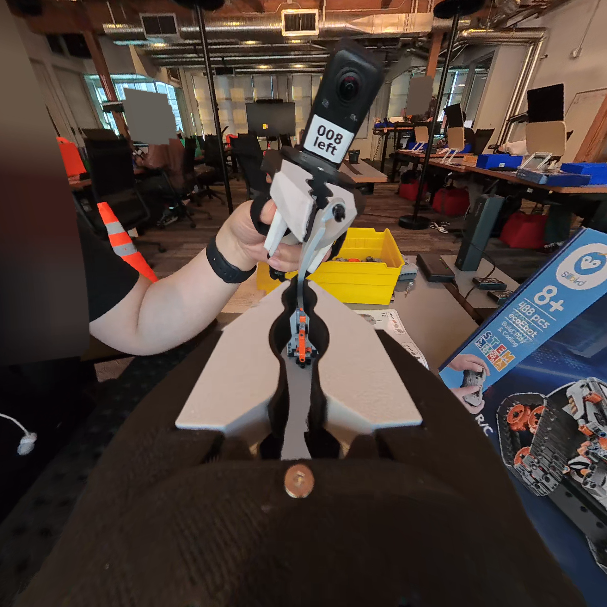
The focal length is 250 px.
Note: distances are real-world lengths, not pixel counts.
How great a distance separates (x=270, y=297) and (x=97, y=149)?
7.938 ft

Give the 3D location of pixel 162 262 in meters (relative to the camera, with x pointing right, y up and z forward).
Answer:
(-1.351, 0.394, 2.432)

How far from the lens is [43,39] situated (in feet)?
15.83

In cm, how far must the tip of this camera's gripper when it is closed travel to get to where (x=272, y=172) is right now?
8.2

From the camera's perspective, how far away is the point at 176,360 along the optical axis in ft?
1.28

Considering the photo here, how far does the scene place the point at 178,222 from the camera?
3449 millimetres

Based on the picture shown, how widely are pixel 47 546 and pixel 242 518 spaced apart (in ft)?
1.02

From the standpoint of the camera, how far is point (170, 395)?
0.235 ft

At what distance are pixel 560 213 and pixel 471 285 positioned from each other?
2577mm

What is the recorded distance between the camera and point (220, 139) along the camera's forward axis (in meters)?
2.57

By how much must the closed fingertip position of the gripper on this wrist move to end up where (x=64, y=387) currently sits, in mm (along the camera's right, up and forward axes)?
(-306, -122, 175)

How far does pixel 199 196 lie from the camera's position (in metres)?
4.49

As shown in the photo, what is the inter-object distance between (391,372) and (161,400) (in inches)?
2.64

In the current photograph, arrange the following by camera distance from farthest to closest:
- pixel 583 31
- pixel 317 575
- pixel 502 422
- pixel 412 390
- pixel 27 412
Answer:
pixel 583 31 > pixel 27 412 > pixel 502 422 > pixel 412 390 > pixel 317 575

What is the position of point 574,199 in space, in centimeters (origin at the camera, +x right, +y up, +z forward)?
(175.6, 67.4, 165.2)

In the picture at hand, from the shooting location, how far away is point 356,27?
4.87 m

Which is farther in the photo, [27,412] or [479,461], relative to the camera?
[27,412]

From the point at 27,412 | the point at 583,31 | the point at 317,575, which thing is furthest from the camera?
the point at 583,31

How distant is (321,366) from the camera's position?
0.266ft

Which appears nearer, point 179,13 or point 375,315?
point 375,315

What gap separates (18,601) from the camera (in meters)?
0.04

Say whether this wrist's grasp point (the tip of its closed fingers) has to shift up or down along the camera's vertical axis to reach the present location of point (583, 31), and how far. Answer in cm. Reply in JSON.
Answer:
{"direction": "up", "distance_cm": 455.5}

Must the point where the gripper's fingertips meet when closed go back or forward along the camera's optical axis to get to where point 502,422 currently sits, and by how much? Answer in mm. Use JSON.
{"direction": "forward", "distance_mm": 109}

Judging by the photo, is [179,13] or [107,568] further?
[179,13]

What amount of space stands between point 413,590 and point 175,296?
0.38 m

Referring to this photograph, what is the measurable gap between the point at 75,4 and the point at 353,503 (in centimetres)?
795.5

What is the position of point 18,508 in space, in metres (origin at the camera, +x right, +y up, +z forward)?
(-0.265, -0.190, 0.237)
